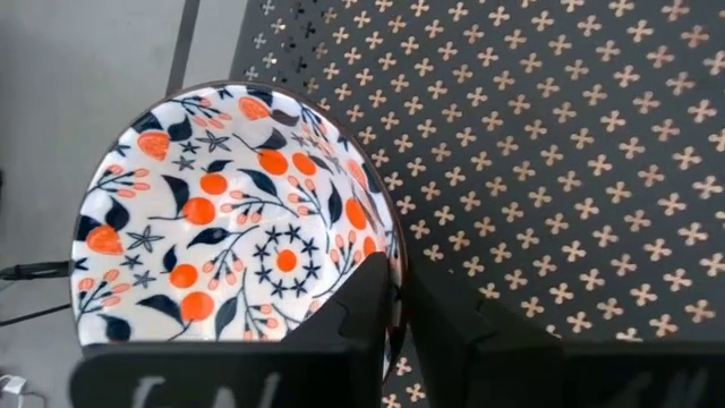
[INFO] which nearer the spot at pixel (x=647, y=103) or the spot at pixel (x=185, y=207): the spot at pixel (x=647, y=103)
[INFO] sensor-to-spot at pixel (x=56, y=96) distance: 166.6 centimeters
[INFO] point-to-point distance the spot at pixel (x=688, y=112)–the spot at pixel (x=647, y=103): 1.2 centimeters
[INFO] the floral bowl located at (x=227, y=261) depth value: 15.8 centimeters
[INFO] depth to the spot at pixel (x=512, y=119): 14.0 centimeters
